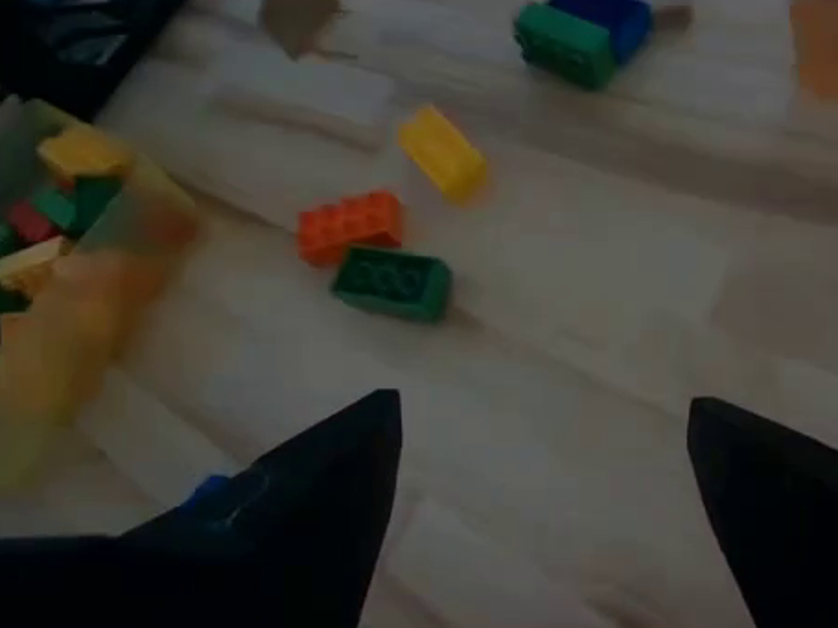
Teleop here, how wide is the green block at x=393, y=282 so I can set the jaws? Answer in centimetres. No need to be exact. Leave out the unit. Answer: 4
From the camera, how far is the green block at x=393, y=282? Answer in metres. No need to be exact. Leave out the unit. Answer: 0.33
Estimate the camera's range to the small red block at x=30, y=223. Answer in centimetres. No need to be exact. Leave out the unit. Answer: 46
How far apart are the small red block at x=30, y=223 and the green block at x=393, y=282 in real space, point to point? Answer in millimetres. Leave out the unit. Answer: 336
